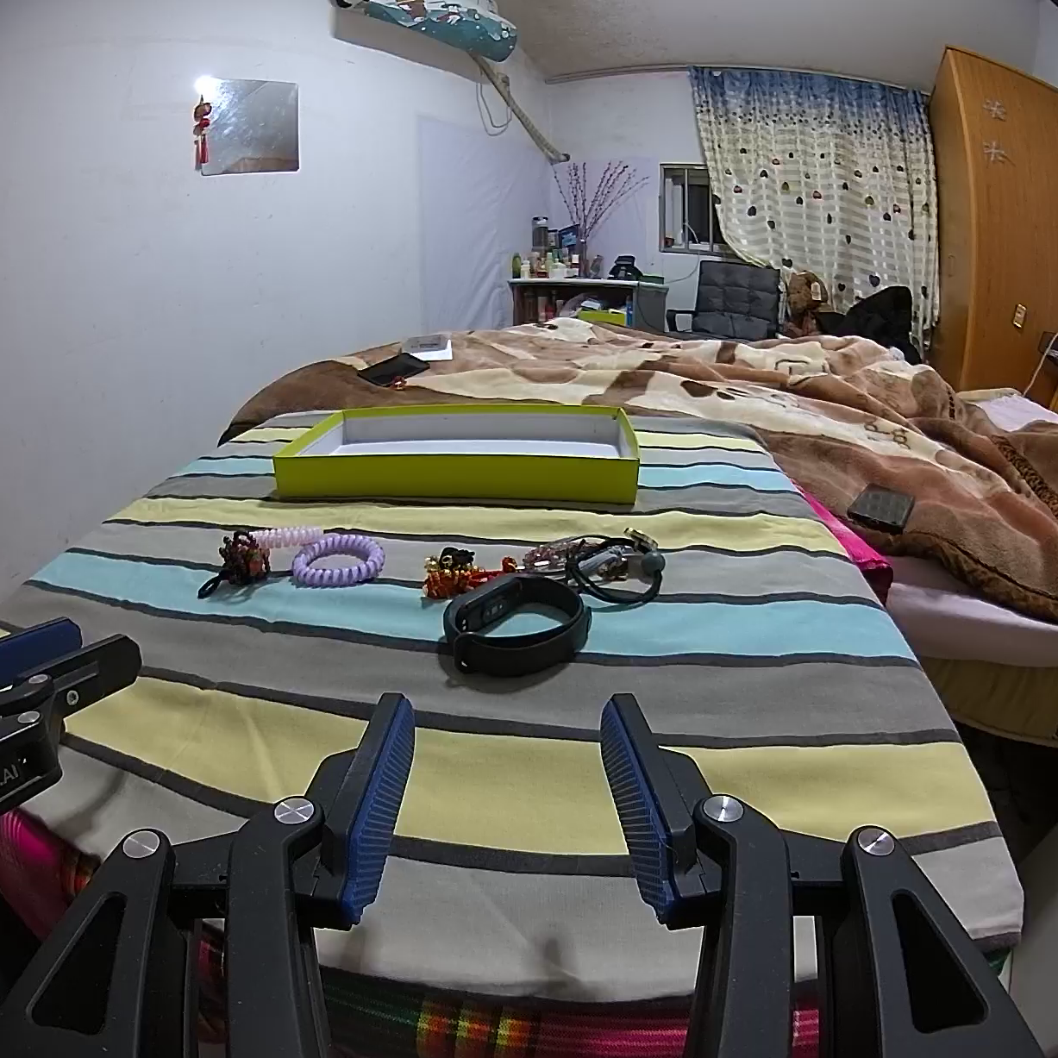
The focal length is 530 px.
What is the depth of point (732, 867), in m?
0.062
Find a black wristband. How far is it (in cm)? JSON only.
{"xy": [504, 656], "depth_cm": 21.2}
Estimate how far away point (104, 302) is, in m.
1.046
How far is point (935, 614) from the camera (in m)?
0.439
